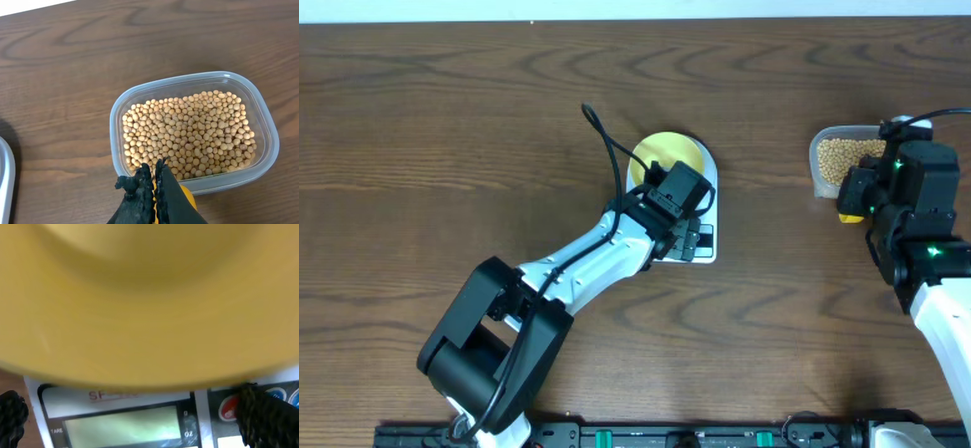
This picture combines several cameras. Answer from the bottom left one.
Q: Robot, how far up or down in your own frame do you need to shift to line up with the bowl seen at (129, 301)?
1: up 4.9 centimetres 2: down 4.9 centimetres
A: 1
Q: Work out how far left or right the scale seen at (123, 401) is from the claw.
A: left 0.3 centimetres
